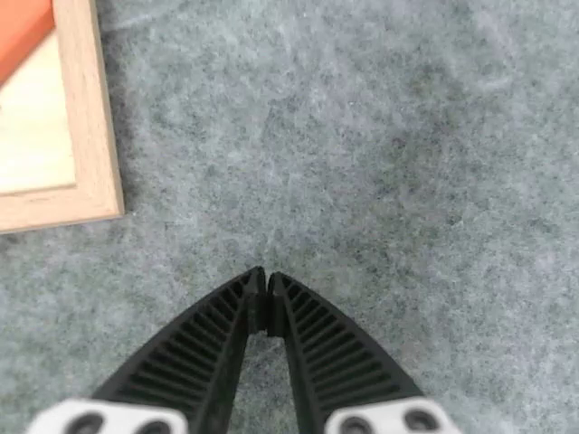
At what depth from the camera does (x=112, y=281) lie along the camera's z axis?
130 millimetres

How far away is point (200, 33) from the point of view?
0.139 m

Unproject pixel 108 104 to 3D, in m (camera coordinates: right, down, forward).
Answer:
(-0.055, -0.033, 0.127)

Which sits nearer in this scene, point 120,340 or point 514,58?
point 120,340

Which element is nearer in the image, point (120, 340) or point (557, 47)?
point (120, 340)

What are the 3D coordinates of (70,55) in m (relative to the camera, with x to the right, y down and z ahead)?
(-0.064, -0.046, 0.122)

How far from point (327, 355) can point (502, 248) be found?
96 millimetres

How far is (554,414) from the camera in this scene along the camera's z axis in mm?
153

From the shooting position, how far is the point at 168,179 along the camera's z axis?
0.135 meters

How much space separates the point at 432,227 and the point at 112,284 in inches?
4.36

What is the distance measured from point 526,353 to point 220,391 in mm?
123

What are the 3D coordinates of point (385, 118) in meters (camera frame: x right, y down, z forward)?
(0.036, -0.034, 0.148)

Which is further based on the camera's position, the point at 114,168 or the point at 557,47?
the point at 557,47

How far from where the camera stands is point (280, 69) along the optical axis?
14.3 cm

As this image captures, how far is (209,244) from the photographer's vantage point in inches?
5.33

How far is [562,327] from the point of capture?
156 millimetres

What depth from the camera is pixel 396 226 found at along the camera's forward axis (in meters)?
0.147

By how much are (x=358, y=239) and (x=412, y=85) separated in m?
0.060

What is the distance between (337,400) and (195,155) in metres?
0.089

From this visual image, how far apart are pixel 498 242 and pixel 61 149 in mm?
153

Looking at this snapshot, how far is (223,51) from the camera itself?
140mm
